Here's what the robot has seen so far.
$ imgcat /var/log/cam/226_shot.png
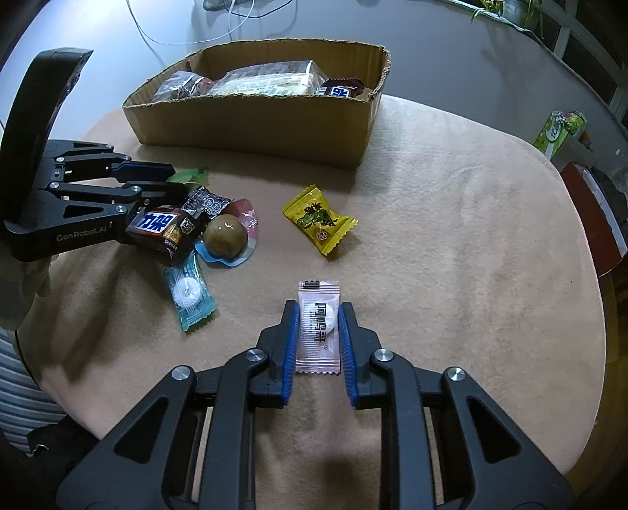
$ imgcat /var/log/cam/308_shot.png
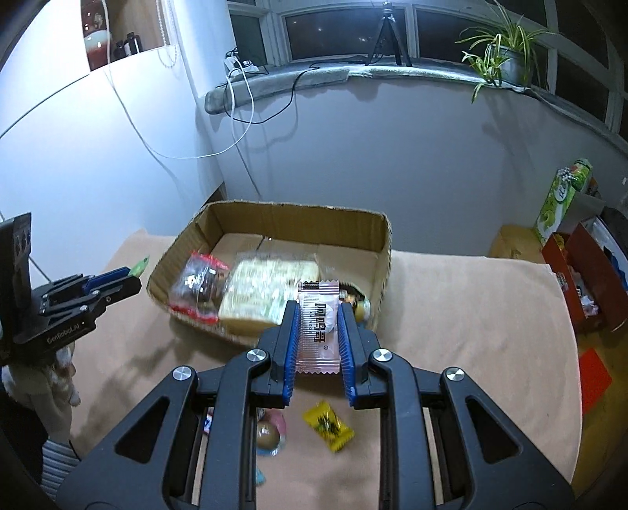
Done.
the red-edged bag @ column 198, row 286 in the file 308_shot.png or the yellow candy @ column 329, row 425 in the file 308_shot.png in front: The yellow candy
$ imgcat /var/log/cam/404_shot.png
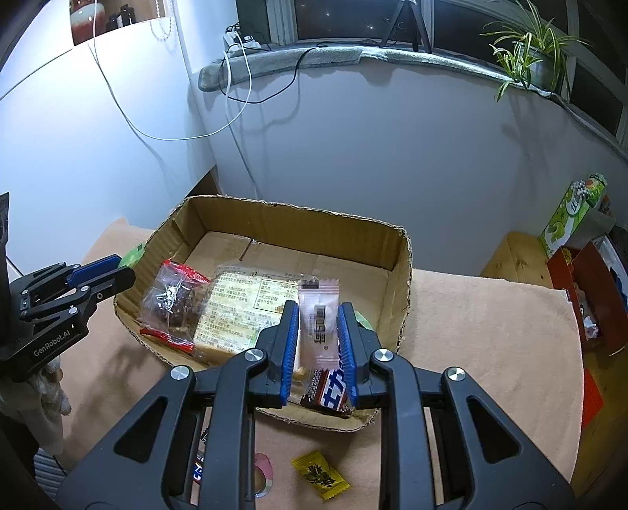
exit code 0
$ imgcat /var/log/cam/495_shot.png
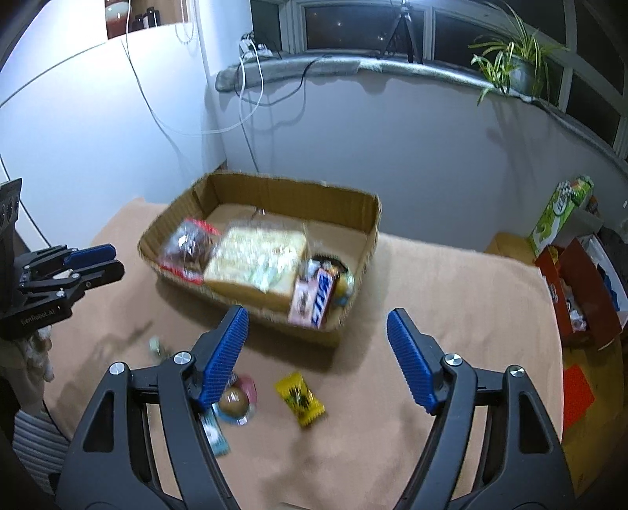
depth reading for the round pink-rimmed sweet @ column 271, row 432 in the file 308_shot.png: 6.5 inches
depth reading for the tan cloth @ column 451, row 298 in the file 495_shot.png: 9.4 inches
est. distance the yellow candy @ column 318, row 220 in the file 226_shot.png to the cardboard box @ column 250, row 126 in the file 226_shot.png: 3.5 inches
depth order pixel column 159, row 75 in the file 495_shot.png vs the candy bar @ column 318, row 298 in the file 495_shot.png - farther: Pixel column 159, row 75 in the file 495_shot.png
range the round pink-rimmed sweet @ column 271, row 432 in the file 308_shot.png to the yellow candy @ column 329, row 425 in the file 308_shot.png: 2.0 inches
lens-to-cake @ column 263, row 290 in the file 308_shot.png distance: 9.5 inches
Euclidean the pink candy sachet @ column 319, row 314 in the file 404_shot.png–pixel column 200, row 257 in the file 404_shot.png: 8.6 inches
